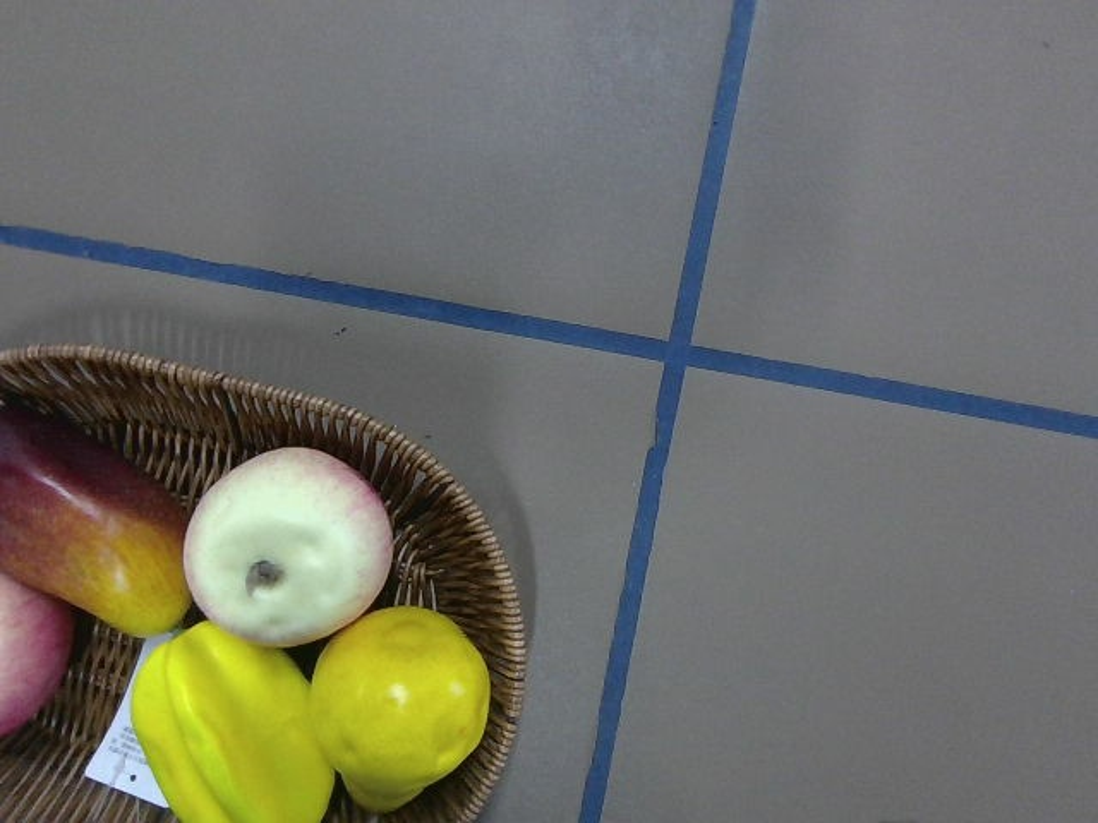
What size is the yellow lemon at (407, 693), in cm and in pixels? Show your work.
Actual size ~ 6.8 cm
Edges: (323, 749), (475, 650)
Size in the image = sqrt((475 - 323)**2 + (749 - 650)**2) = 181 px
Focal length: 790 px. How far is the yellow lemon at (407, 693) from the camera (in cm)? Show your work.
Distance = focal length * actual size / size in the image = 790 * 6.8 / 181 = 29.7 cm
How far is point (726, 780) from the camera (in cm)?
37.9
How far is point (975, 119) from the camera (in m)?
0.364
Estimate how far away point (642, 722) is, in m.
0.379
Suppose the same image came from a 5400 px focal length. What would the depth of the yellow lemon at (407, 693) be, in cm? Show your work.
Distance = focal length * actual size / size in the image = 5400 * 6.8 / 181 = 202.9 cm
